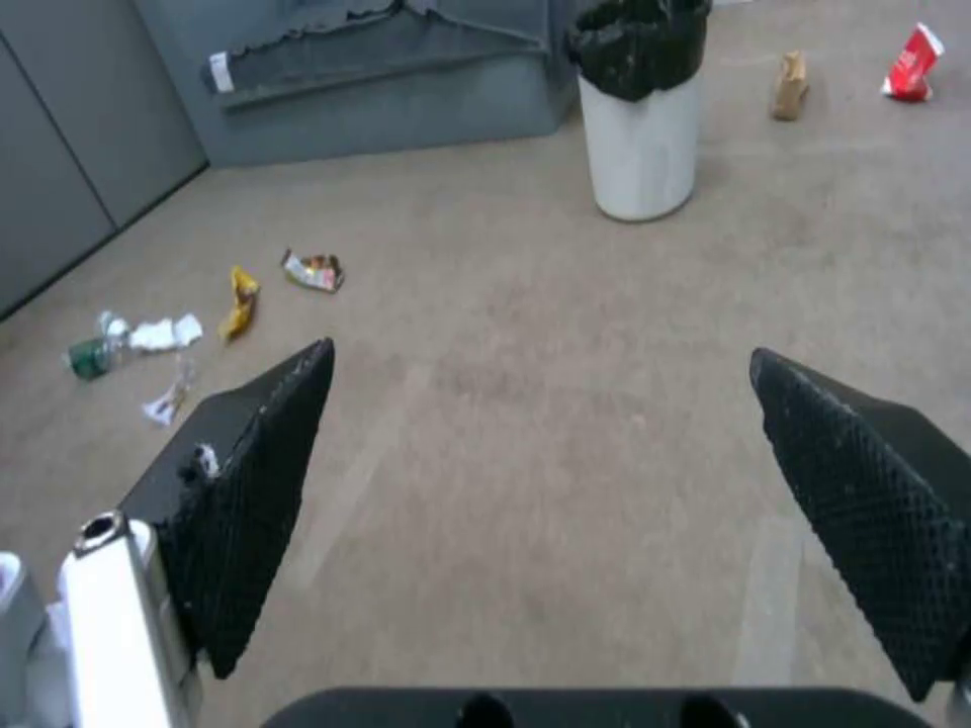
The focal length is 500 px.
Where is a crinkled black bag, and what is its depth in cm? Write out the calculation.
Location: (632, 47)
Edge pixels: (567, 50), (703, 50)
Size in the image = 703 - 567 = 136 px
Real size ~ 22.1 cm
Depth = focal length * real size / size in the image = 500 * 22.1 / 136 = 81.2 cm
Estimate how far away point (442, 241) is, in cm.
110.4
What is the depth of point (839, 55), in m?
1.188
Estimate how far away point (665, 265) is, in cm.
85.5
